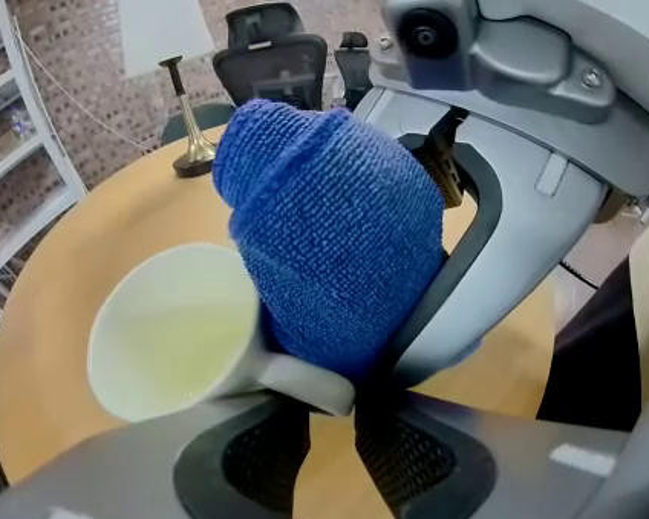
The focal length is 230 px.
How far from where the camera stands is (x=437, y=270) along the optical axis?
88mm

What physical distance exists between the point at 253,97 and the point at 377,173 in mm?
1221

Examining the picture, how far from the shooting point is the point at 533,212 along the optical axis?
0.07 m

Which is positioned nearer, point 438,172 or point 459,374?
point 438,172

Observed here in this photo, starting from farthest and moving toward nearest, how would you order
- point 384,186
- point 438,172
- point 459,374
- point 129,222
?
point 129,222 > point 459,374 > point 438,172 > point 384,186

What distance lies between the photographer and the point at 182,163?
15.79 inches

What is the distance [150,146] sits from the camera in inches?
64.81

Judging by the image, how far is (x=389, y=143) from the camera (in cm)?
7.5

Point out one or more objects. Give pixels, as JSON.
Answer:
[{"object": "pale mug", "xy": [166, 336]}]

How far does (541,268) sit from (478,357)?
0.11 meters

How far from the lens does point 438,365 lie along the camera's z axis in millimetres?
87

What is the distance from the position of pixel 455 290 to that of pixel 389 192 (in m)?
0.05

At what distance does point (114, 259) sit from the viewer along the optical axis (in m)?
0.25

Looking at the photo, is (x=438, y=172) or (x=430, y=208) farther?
(x=438, y=172)

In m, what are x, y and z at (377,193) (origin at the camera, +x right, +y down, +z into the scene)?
(0.016, -0.021, 0.070)

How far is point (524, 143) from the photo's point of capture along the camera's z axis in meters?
0.07

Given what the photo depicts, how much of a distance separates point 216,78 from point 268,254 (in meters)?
2.65

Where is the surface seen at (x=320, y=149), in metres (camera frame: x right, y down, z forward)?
(-0.001, -0.032, 0.065)
